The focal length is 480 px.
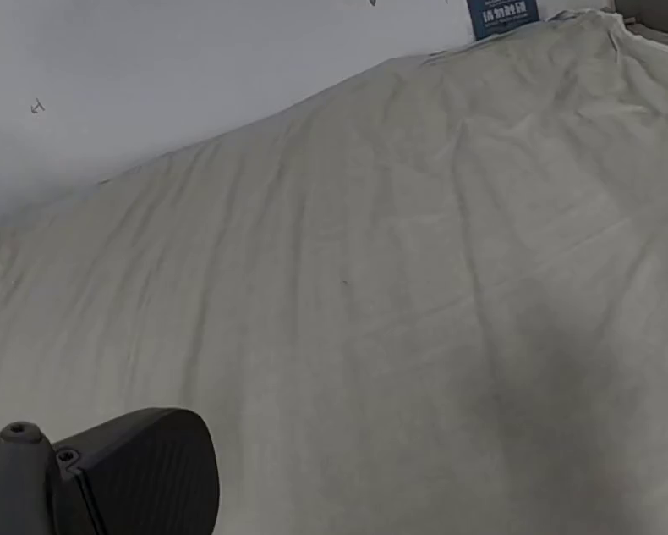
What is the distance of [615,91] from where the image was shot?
25.96 inches

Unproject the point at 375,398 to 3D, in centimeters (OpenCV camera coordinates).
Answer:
(3.9, 14.1, 51.4)

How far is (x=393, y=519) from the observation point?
0.422m

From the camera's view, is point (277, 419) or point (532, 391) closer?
point (532, 391)

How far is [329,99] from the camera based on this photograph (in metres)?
1.076

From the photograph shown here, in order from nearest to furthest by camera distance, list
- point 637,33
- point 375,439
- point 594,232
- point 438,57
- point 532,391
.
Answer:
point 532,391 < point 375,439 < point 594,232 < point 637,33 < point 438,57

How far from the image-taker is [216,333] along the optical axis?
2.207 feet

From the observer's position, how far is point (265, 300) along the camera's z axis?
68.0 cm

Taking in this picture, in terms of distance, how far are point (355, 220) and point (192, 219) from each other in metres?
0.362

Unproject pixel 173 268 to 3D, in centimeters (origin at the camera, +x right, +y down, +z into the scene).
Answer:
(-27.9, 1.0, 82.3)

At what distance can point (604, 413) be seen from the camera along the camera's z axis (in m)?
0.392

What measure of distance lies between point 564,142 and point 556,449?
459 mm

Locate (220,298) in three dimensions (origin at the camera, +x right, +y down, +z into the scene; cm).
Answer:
(-17.0, 4.9, 71.9)

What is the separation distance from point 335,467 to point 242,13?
3.282 feet

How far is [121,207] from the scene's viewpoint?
1.093 meters

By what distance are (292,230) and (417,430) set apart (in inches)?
15.53

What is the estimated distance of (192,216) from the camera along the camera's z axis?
3.033ft

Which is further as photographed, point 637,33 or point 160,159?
point 160,159

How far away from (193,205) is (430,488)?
28.31 inches

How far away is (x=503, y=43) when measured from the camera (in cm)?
97.1

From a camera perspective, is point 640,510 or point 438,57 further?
point 438,57

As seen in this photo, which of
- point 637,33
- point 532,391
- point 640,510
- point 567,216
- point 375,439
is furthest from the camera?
point 637,33

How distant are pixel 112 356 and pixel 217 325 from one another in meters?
0.202
